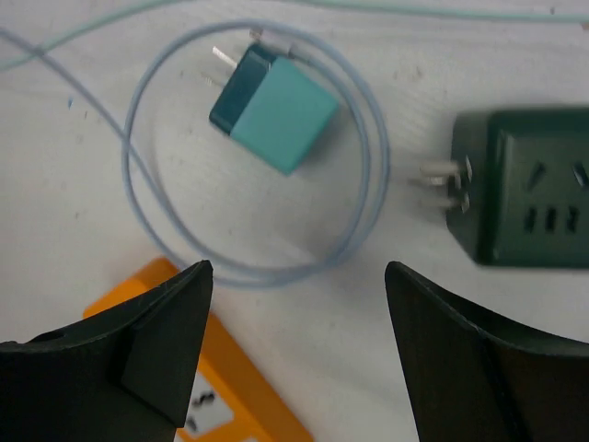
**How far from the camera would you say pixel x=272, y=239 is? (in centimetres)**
Approximately 19.7 centimetres.

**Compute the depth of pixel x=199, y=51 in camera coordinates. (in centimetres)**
Approximately 17.5 centimetres.

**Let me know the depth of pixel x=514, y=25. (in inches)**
Approximately 6.0 inches.

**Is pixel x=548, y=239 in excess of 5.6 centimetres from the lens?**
Yep.

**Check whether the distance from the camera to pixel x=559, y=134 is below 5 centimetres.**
Nope.

